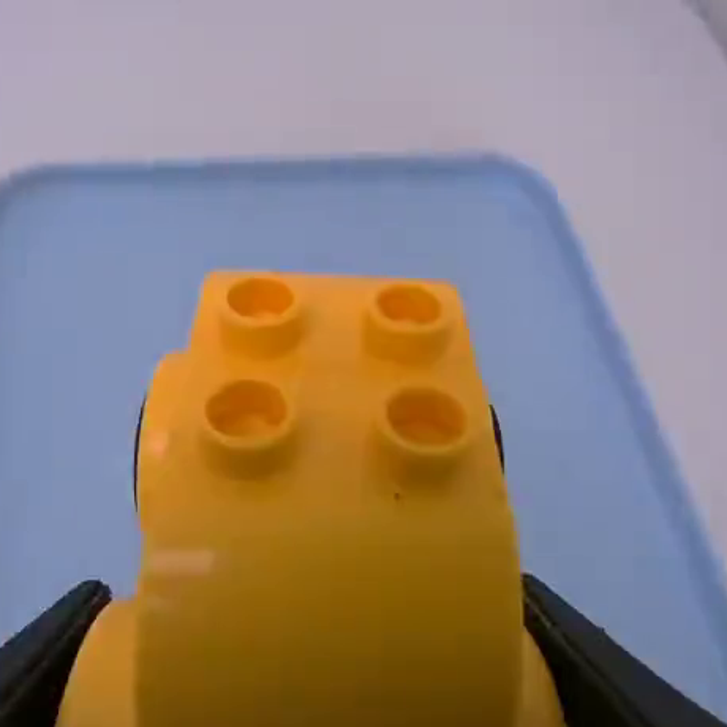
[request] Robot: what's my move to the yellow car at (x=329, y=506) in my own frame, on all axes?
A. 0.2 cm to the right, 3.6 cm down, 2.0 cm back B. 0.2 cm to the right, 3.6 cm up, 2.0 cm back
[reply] B
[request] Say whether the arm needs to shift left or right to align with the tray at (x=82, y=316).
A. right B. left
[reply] B
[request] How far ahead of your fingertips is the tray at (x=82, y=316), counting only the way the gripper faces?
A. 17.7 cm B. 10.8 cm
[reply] A
